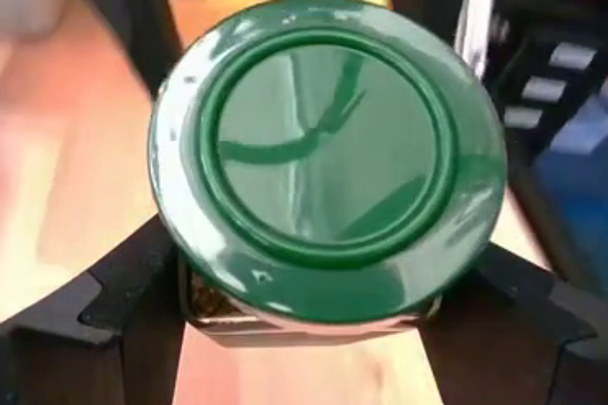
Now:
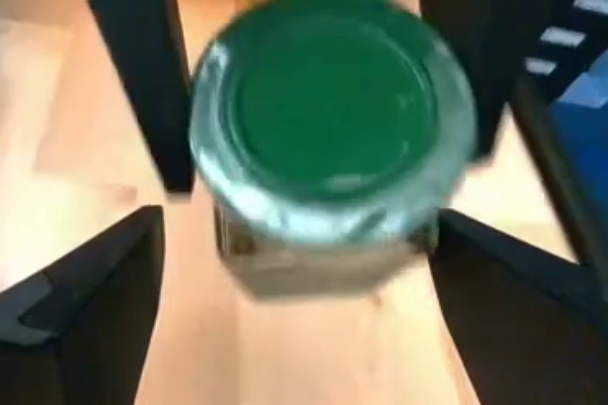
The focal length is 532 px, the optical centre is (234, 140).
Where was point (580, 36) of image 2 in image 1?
[562, 85]
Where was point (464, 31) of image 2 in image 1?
moved
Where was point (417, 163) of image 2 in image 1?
moved
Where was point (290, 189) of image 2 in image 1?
moved
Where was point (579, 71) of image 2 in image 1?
[564, 119]
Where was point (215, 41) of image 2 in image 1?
moved
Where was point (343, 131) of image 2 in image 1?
moved
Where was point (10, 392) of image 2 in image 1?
on the gripper
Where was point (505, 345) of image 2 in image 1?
on the gripper
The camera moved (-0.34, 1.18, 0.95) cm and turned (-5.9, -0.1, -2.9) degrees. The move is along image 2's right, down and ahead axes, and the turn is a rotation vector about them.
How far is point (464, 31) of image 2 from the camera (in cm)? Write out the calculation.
In image 1: it moved, so can't triangulate
Estimated depth ≈ 8.4 cm
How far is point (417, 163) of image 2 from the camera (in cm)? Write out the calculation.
In image 1: it moved, so can't triangulate
Estimated depth ≈ 7.6 cm
